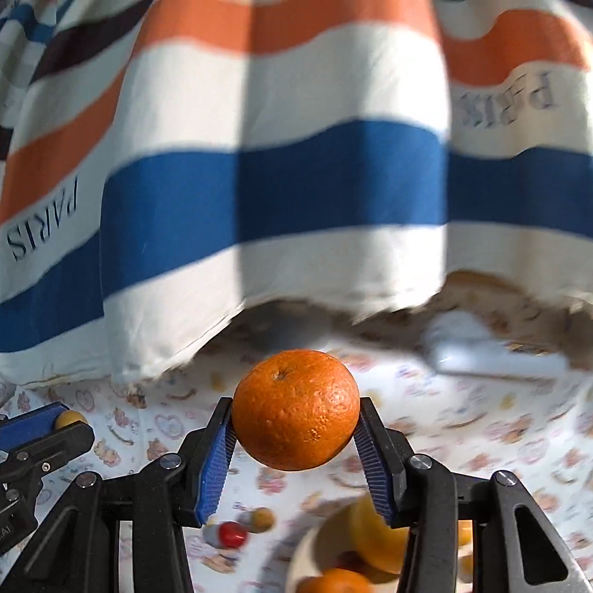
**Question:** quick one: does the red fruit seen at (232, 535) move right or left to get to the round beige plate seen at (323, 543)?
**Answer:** right

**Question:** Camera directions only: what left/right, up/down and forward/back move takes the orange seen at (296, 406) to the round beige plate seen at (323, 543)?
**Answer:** right 22mm, down 148mm, forward 99mm

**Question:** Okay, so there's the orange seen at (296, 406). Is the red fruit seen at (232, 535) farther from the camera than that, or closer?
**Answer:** farther

